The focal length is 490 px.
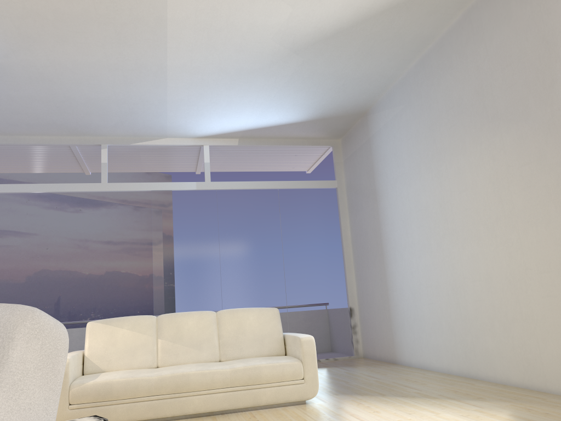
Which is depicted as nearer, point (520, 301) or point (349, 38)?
point (520, 301)

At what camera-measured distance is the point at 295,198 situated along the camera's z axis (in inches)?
312

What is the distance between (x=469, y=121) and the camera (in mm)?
4800

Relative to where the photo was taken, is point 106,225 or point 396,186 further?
point 106,225

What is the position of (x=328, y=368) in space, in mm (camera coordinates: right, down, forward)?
(656, 2130, 6570)

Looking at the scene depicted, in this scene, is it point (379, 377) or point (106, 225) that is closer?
point (379, 377)

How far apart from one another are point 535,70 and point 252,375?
3416 mm

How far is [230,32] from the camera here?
4899 millimetres

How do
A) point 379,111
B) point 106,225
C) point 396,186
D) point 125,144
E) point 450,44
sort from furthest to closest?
point 106,225 > point 125,144 > point 379,111 > point 396,186 > point 450,44

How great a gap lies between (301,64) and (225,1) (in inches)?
57.6

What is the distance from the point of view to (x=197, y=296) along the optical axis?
23.8 feet

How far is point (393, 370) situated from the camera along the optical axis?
588 cm

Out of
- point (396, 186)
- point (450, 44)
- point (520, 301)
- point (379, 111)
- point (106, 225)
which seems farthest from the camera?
point (106, 225)

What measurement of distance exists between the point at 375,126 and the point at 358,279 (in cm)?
240

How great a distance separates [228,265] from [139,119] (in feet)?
8.20

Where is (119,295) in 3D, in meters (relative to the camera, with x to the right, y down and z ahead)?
(-4.24, 2.22, 12.76)

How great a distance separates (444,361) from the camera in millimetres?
5332

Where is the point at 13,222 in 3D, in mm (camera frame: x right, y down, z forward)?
(-6013, 265, 10937)

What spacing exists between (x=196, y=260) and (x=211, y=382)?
3.47 meters

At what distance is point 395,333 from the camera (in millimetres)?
6469

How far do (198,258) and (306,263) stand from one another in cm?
171

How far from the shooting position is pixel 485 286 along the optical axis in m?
4.62

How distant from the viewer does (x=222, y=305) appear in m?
7.29
